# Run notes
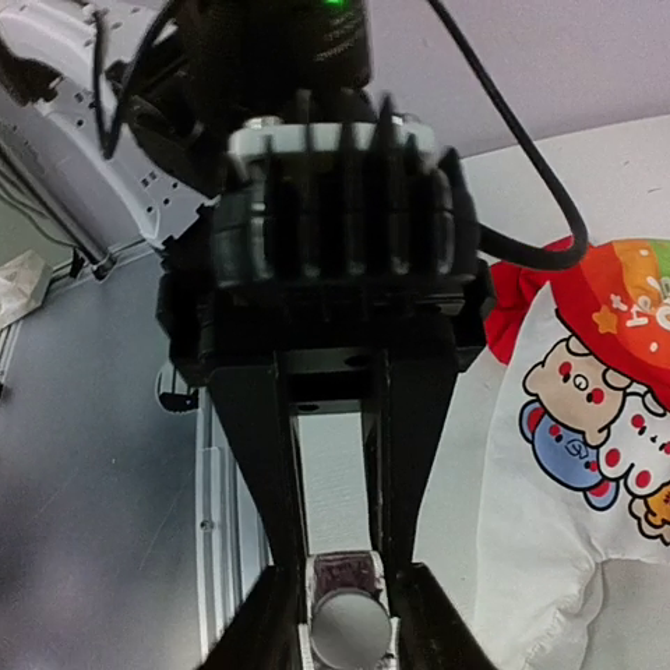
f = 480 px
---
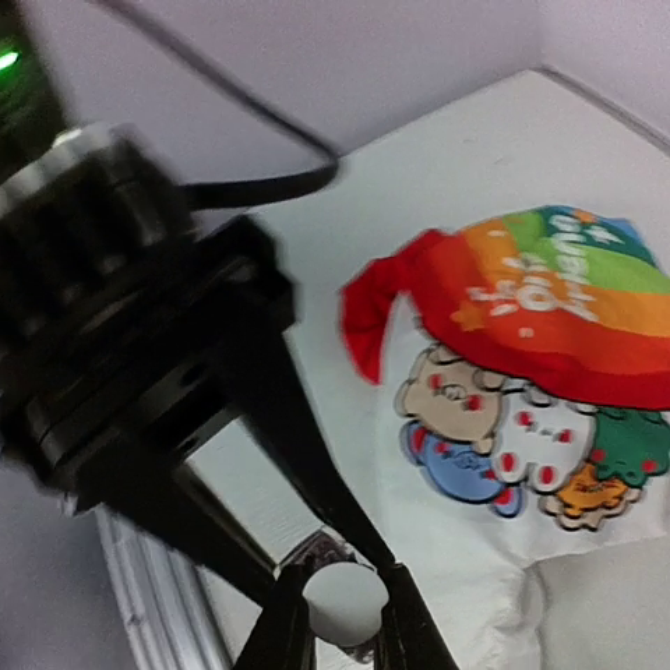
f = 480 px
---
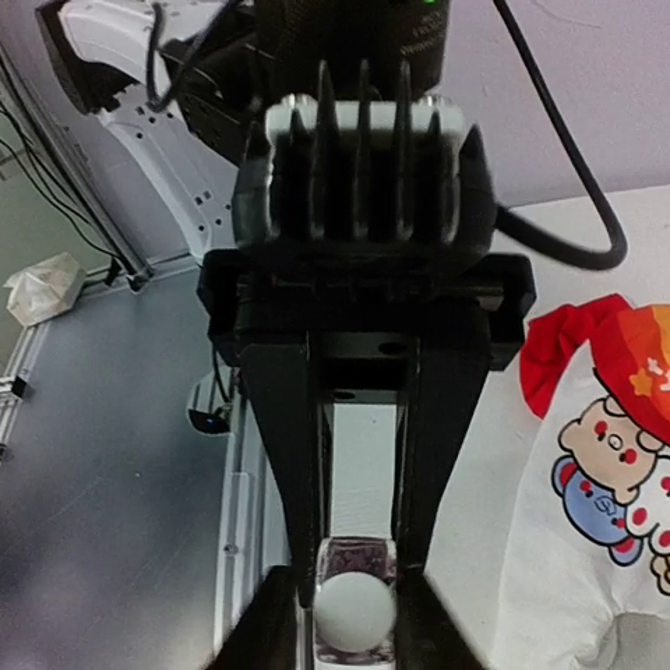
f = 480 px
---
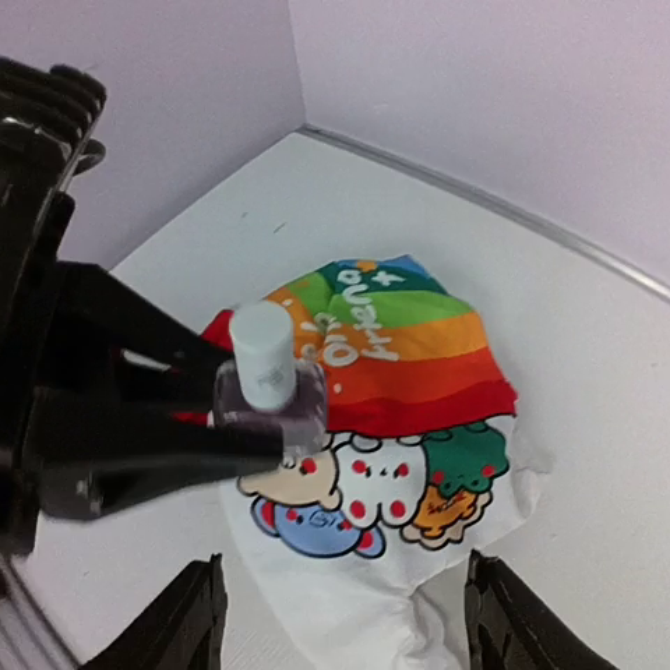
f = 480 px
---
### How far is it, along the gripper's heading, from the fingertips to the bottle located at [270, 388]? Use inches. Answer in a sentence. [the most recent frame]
Projected onto the approach axis, the distance from the fingertips to the bottle located at [270, 388] comes to 1.8 inches.

